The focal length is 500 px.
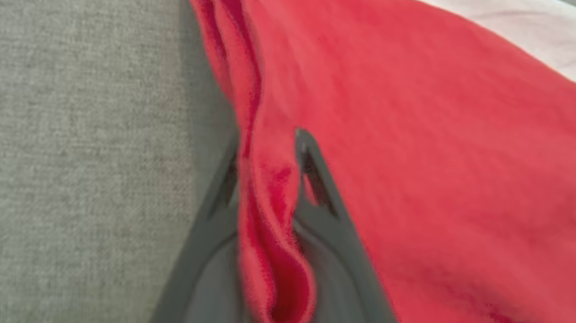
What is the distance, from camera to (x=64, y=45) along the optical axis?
0.431 ft

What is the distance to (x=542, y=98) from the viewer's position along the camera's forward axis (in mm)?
177

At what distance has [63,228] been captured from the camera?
11.4 cm

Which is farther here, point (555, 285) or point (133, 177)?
point (555, 285)

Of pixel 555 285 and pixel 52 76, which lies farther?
pixel 555 285

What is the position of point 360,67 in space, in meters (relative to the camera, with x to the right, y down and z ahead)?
(0.023, -0.030, 0.155)

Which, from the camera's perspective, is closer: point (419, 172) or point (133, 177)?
point (133, 177)

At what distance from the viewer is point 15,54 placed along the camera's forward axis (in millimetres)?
125

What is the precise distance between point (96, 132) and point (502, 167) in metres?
0.121

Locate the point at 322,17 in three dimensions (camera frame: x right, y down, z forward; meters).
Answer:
(0.011, -0.047, 0.157)

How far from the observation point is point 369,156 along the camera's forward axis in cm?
14.4

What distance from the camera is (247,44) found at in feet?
0.427

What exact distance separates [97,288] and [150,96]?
0.173ft

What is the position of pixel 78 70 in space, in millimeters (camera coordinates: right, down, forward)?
(-57, -25, 130)

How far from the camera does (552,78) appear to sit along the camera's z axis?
0.182m

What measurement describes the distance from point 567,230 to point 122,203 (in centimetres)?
13.6

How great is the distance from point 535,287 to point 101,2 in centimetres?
15.1

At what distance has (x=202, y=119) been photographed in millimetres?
139

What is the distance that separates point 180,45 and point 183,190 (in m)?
0.047

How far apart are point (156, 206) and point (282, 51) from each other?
5.2 centimetres

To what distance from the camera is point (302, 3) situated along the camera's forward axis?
0.509ft
